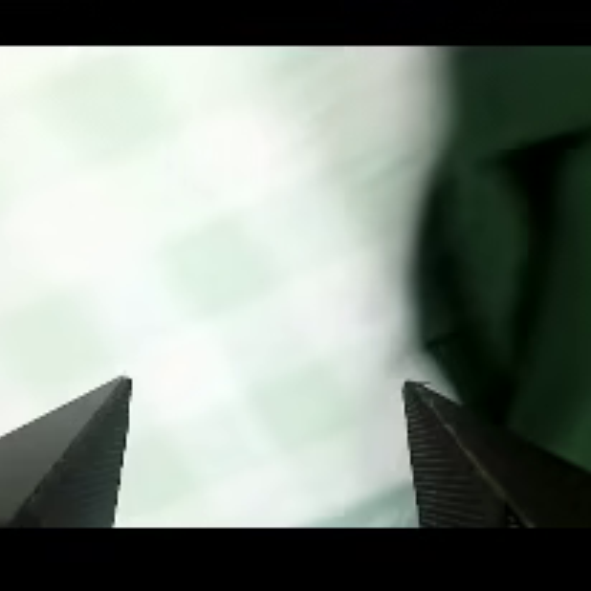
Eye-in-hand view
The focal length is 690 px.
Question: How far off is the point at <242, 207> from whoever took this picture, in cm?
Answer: About 27.2cm

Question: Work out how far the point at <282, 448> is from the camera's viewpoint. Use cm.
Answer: About 30.8cm

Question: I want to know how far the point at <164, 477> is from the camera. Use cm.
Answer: About 30.3cm

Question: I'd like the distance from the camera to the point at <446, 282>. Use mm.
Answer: About 297mm

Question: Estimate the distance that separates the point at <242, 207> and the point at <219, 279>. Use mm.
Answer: About 31mm

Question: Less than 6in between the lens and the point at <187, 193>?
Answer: Nope

